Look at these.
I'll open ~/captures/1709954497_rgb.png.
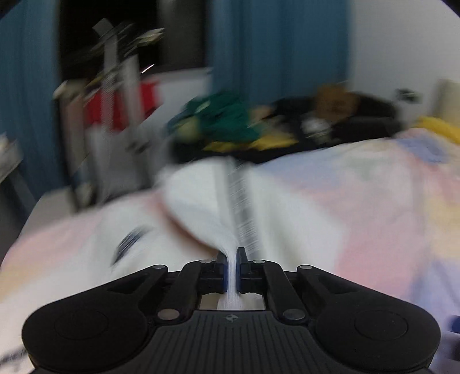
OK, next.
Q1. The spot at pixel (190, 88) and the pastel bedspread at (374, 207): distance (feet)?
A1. 4.7 ft

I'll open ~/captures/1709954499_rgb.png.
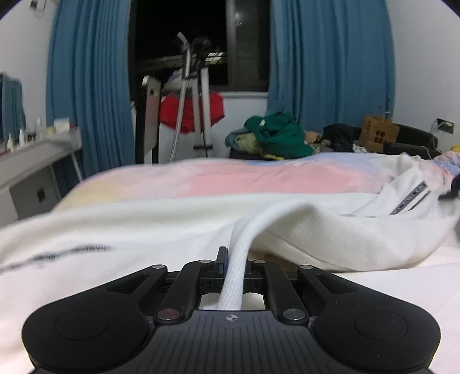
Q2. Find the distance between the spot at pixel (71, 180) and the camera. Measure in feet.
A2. 5.1 ft

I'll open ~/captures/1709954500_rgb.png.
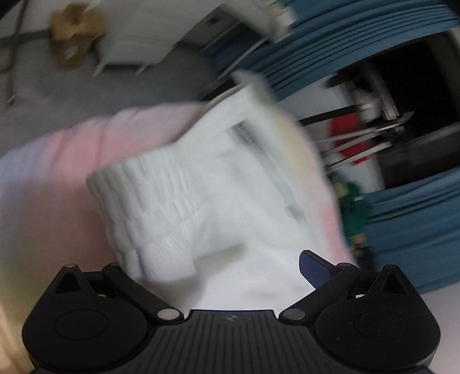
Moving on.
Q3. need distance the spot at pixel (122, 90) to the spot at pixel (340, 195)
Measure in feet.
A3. 5.4 ft

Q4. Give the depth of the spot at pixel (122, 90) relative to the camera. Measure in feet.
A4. 3.3 ft

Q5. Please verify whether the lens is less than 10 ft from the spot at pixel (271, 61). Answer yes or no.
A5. yes

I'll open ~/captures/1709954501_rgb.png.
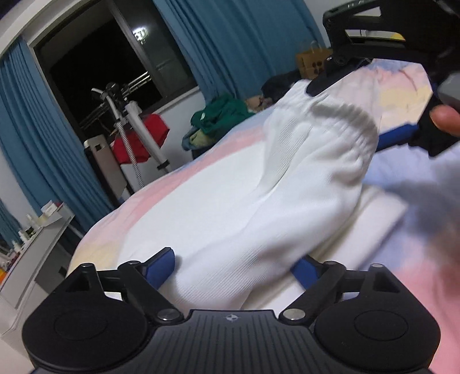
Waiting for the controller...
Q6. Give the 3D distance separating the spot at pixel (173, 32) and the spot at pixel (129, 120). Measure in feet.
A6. 3.1 ft

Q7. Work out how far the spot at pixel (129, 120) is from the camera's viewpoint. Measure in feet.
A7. 3.5 ft

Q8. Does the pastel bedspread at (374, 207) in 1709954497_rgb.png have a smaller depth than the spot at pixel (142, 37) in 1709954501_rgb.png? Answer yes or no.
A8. yes

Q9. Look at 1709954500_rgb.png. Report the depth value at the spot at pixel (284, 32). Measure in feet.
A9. 4.1 ft

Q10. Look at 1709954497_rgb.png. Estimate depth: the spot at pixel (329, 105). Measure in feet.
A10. 4.9 ft

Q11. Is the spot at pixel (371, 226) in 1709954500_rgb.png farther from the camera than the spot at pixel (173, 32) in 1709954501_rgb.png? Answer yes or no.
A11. yes

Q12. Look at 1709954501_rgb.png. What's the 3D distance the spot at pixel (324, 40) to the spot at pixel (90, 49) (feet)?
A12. 7.6 ft

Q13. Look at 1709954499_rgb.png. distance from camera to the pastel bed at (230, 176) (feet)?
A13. 1.5 ft

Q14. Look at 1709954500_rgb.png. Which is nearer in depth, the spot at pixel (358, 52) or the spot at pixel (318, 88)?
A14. the spot at pixel (358, 52)

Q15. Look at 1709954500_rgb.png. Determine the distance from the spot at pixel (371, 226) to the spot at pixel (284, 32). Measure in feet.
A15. 6.1 ft

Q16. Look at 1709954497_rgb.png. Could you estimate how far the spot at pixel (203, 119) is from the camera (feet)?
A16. 3.6 ft

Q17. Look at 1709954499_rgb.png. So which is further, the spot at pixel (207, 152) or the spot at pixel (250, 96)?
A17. the spot at pixel (250, 96)

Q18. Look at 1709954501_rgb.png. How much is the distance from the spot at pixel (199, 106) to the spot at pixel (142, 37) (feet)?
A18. 3.0 ft

